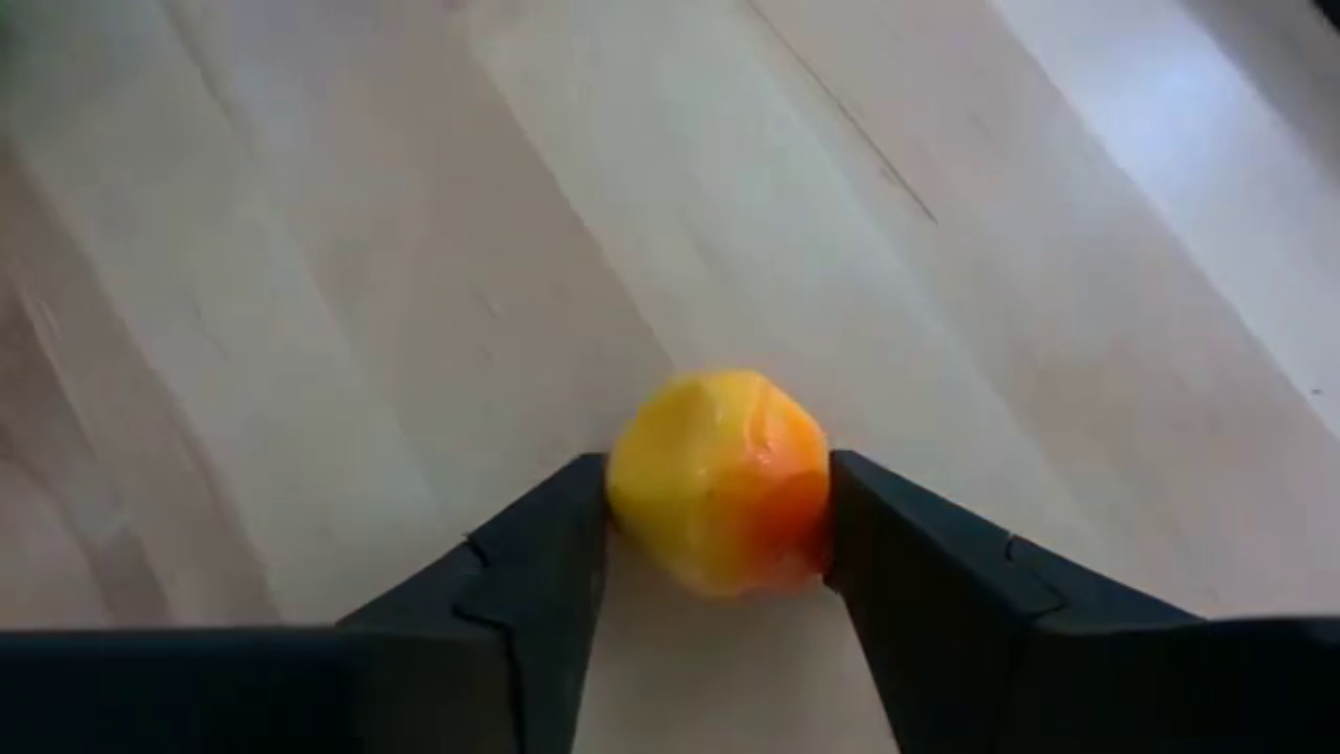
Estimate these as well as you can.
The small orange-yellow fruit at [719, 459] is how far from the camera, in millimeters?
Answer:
85mm
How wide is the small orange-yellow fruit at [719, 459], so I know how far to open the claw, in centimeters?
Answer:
2.9cm
